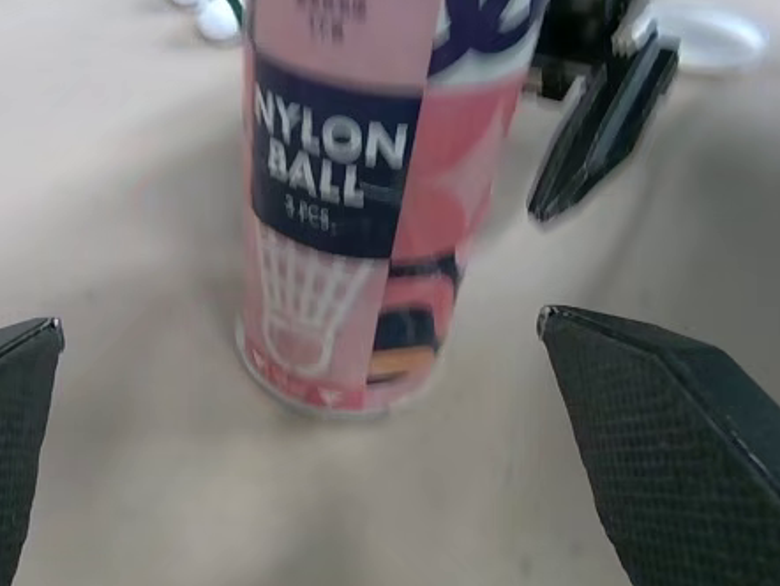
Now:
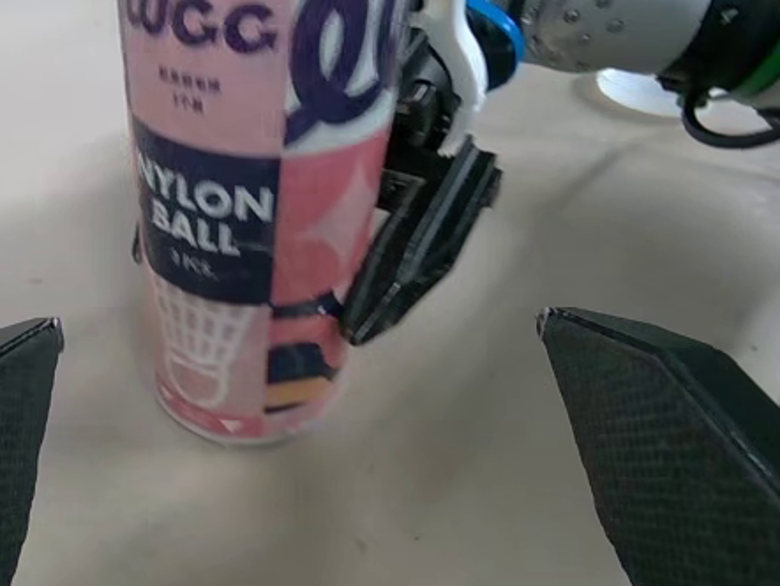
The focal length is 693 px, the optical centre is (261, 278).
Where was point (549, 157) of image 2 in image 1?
hidden
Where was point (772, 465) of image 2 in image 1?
on the gripper
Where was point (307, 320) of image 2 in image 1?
moved
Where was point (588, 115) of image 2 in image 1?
hidden
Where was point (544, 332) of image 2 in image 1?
on the gripper
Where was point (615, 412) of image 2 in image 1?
on the gripper
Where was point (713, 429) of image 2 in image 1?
on the gripper
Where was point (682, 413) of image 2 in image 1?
on the gripper
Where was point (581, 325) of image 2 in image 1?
on the gripper
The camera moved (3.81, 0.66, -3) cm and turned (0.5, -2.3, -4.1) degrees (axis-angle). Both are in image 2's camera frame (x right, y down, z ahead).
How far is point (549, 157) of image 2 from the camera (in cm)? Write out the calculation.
Match in image 1: hidden, so can't triangulate
Depth: about 34.3 cm
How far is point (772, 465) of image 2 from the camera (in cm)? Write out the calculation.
Match in image 1: it moves with the camera, so can't triangulate
Depth: about 6.0 cm
